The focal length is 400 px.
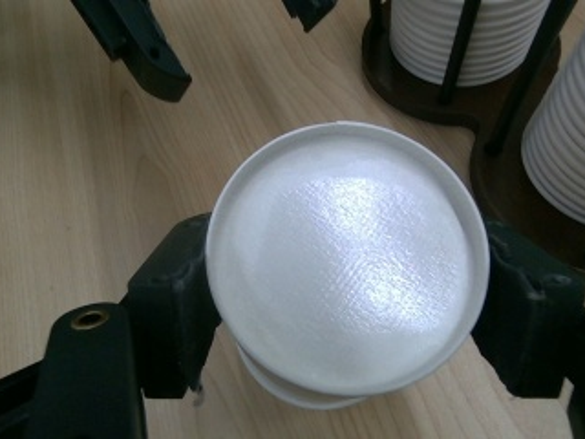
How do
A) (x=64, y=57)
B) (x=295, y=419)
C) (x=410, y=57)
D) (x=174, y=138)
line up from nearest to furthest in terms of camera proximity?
1. (x=295, y=419)
2. (x=410, y=57)
3. (x=174, y=138)
4. (x=64, y=57)

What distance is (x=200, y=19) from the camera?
0.285 m

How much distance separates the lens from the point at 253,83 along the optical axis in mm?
248

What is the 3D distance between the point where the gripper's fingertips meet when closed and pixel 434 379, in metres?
0.088

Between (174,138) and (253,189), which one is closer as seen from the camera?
(253,189)

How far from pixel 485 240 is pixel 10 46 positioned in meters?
0.366

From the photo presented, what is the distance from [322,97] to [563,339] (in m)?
0.192

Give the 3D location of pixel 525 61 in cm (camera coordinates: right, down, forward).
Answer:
(8.6, -5.9, 14.3)

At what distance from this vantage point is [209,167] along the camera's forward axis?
0.225 m

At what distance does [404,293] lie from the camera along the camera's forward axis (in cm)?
7.7

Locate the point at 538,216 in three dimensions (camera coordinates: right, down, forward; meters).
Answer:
(0.108, -0.001, 0.171)

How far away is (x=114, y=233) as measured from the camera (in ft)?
0.710

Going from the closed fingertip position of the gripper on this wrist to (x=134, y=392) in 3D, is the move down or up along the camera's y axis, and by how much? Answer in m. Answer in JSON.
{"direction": "down", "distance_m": 0.016}

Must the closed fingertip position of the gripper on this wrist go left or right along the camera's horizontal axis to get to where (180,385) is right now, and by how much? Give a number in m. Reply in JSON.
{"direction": "left", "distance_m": 0.033}

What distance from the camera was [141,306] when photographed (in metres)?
0.070

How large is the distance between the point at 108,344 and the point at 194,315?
0.056ft

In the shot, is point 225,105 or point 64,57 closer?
point 225,105

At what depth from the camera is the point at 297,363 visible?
0.073m

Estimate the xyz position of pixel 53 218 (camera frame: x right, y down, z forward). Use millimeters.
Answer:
(-135, -1, 228)

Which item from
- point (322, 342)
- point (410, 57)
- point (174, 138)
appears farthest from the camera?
point (174, 138)

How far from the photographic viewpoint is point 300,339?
7.5cm

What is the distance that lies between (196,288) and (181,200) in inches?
5.91

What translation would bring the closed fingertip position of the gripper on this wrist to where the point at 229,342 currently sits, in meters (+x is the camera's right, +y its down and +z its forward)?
(-0.041, 0.049, 0.068)

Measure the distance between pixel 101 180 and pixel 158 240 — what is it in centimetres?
5.9

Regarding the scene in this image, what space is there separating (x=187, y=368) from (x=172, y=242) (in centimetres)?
2.6

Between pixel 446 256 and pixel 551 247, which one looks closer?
pixel 446 256

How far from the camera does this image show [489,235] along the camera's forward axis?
0.085 m
